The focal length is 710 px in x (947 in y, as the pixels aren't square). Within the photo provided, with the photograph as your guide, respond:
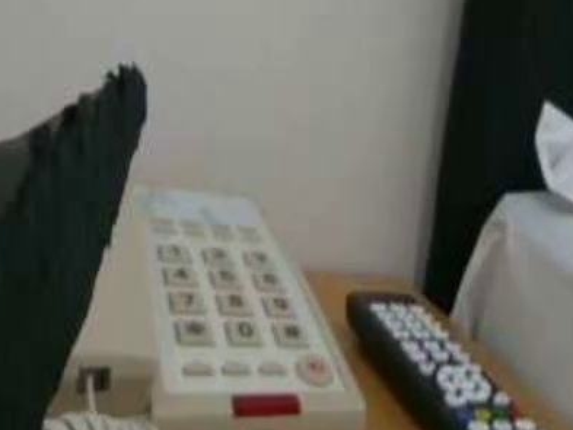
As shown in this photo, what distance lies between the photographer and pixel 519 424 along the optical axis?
1.206 ft

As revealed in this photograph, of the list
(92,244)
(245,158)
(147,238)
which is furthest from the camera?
(245,158)

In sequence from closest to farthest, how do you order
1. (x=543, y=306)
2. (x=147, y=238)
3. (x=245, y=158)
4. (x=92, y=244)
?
(x=92, y=244) < (x=147, y=238) < (x=543, y=306) < (x=245, y=158)

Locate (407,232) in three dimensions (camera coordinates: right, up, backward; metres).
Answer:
(0.108, -0.011, -0.635)

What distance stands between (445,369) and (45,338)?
0.337m

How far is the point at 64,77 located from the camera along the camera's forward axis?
516 mm

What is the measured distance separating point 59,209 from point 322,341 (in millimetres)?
277

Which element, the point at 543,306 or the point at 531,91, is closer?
the point at 543,306

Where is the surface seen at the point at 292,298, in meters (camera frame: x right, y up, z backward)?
(0.004, -0.033, -0.395)

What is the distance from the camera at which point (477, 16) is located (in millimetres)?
584

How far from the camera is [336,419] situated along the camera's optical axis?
0.330m

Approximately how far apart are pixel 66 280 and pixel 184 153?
458 millimetres

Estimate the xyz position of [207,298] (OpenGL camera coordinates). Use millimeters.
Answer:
(-38, -30, -371)

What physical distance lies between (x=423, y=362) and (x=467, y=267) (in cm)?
19.4

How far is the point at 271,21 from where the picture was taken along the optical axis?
1.822 feet

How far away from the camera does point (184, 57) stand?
21.24 inches

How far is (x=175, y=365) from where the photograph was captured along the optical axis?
32.2 cm

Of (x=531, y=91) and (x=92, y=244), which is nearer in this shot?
(x=92, y=244)

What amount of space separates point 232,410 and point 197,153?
26.7 centimetres

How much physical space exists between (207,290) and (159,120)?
7.71 inches

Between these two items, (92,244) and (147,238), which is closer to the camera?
(92,244)

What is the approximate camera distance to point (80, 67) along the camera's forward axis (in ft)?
1.698

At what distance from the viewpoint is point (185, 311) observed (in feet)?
1.159
